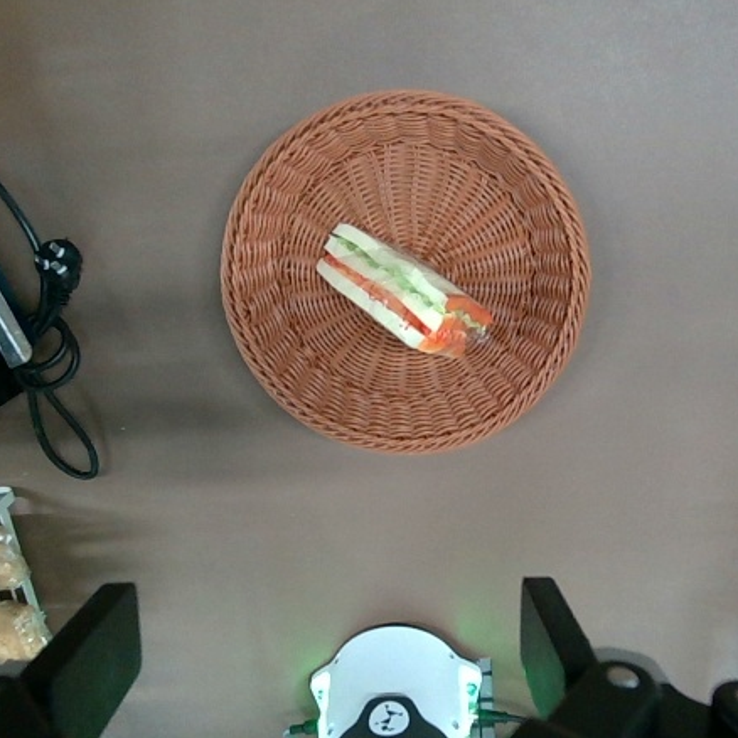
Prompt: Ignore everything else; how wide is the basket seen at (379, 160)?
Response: 0.292 m

